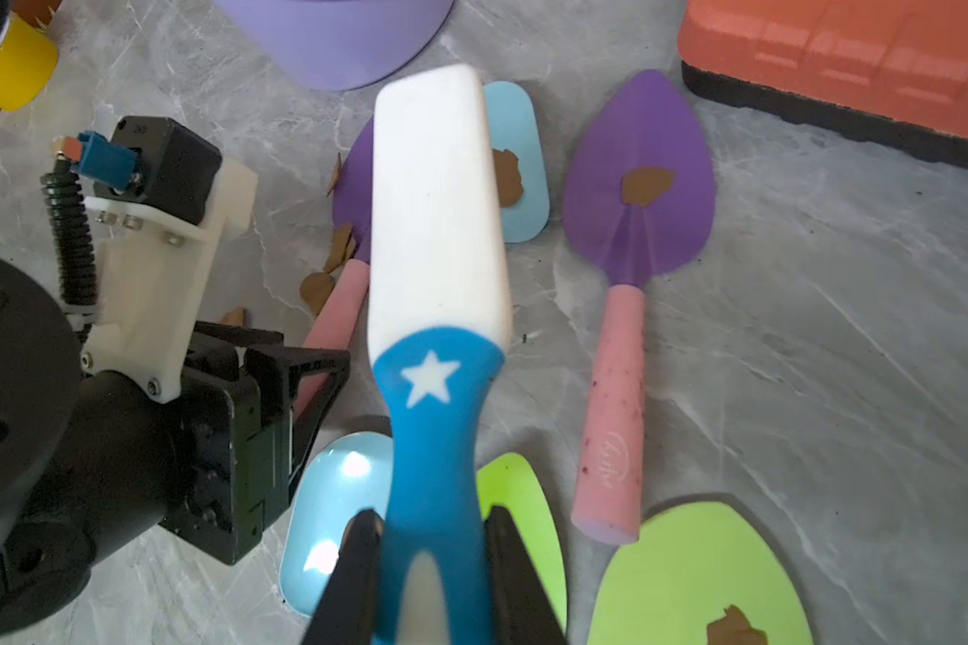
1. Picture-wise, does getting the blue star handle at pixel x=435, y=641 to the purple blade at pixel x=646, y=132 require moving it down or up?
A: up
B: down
A
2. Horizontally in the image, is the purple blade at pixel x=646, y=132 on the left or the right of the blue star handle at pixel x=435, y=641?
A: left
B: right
B
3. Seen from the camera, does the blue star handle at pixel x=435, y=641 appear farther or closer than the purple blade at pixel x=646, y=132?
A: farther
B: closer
B
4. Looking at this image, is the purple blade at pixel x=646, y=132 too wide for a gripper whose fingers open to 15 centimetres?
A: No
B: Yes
A
